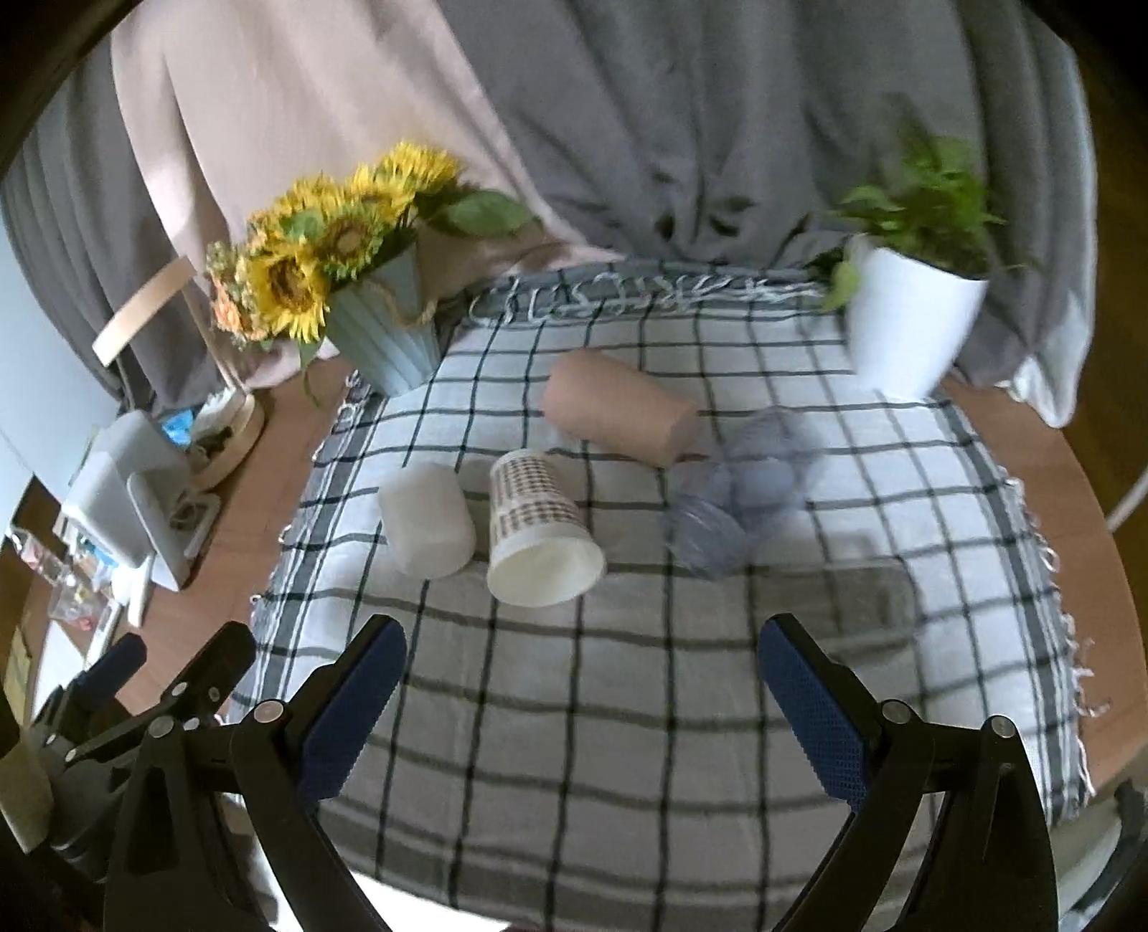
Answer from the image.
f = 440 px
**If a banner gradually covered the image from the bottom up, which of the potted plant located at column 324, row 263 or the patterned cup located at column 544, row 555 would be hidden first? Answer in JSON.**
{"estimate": "the patterned cup"}

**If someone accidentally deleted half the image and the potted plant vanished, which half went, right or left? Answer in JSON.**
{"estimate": "left"}

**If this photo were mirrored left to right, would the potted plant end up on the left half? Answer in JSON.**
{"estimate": "no"}

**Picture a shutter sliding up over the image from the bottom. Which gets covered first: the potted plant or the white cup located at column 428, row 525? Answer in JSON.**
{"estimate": "the white cup"}

